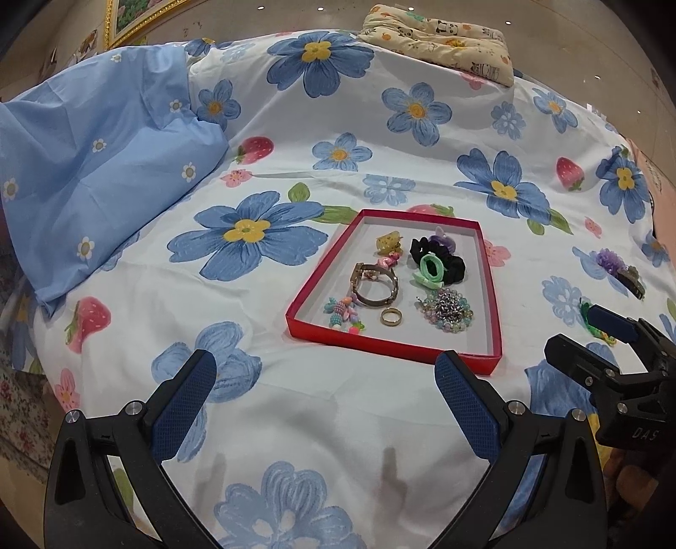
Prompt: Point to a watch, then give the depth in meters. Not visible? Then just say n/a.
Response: column 374, row 284, 0.324 meters

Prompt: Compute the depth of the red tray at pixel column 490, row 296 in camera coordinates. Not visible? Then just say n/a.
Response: 0.253 meters

